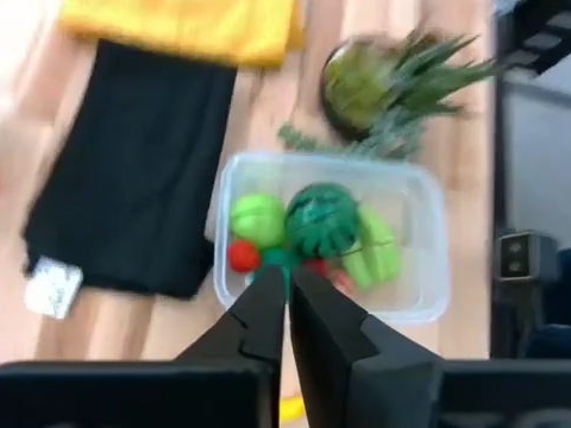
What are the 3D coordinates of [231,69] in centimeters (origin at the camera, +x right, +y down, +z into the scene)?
(-5.5, -14.6, 38.6)

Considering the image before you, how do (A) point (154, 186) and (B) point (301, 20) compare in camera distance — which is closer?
(A) point (154, 186)

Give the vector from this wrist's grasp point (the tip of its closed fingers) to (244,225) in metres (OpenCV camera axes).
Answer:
(-0.036, -0.011, 0.209)

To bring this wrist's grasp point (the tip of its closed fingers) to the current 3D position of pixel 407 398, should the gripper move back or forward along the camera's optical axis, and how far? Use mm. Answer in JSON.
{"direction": "back", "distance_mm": 67}

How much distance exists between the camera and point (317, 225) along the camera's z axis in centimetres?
29.5

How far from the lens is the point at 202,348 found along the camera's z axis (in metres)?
0.06

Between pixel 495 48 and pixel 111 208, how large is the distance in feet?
1.57

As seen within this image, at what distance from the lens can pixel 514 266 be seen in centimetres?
37.2

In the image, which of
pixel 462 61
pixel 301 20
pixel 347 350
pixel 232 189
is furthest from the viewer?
pixel 462 61

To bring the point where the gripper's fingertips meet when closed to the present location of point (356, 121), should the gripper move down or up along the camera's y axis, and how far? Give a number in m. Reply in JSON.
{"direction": "up", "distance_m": 0.101}

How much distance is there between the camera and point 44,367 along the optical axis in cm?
3.3

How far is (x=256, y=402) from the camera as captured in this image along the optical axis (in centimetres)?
3.5

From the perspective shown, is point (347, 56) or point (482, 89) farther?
point (482, 89)

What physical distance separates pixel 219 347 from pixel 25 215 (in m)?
0.34

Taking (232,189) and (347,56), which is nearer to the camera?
(232,189)

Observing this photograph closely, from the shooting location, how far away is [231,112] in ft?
1.28

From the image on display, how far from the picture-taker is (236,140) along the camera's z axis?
383mm

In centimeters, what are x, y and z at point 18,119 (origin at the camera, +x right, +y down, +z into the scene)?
(-25.2, -8.9, 34.4)

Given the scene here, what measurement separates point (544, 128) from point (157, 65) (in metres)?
1.62

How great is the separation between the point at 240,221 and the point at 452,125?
0.27 metres

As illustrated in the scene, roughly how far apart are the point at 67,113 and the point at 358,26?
1.086 ft

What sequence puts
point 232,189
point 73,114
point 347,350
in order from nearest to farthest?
point 347,350
point 232,189
point 73,114

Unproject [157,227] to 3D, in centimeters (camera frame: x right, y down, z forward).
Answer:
(-11.3, 1.2, 33.2)

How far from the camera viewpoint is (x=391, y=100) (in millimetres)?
337

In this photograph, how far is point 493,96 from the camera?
462 millimetres

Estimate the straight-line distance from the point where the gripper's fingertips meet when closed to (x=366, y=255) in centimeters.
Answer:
23.6

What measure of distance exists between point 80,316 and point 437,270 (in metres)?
0.29
